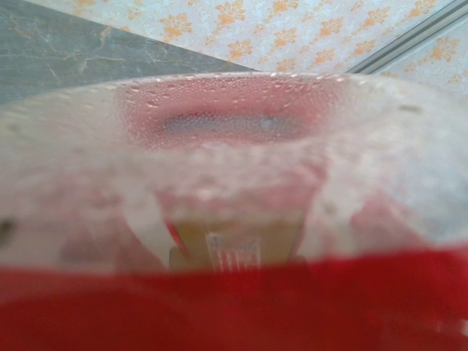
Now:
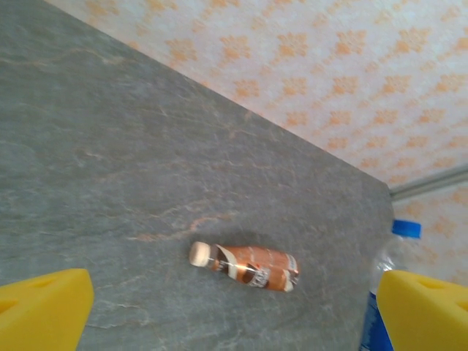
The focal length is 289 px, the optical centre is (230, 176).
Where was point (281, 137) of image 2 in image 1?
[164, 55]
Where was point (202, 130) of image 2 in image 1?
[26, 68]
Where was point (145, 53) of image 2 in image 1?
out of view
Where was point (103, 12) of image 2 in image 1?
out of view
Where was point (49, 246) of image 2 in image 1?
out of view
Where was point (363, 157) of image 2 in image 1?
[276, 60]
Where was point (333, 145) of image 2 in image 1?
[236, 52]
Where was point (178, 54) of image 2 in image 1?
out of view
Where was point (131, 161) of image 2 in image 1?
out of view
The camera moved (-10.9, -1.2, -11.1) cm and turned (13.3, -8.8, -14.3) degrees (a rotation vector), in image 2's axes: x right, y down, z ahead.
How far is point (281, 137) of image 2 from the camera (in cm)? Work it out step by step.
Match in image 1: (164, 55)
Lens distortion: small
Corrected for the turn = (164, 55) rotated by (-13.3, 8.8, 14.3) degrees = (233, 123)
Disparity in x = 233 - 281 = -48 px
Pixels from centre = 233 - 230 = 3 px
Depth = (focal length * move right - pixels from centre * move ahead) / disparity = (289 * (-10.9) - 3 * (-11.1)) / (-48) = (-3150.1 - (-33.3)) / (-48) = -3116.8 / (-48) = 64.9 cm
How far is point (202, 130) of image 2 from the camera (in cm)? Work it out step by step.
Match in image 1: (26, 68)
Lens distortion: small
Corrected for the turn = (26, 68) rotated by (-13.3, 8.8, 14.3) degrees = (117, 110)
Disparity in x = 117 - 202 = -85 px
Pixels from centre = 117 - 230 = -113 px
Depth = (focal length * move right - pixels from centre * move ahead) / disparity = (289 * (-10.9) - (-113) * (-11.1)) / (-85) = (-3150.1 - 1254.3) / (-85) = -4404.4 / (-85) = 51.8 cm
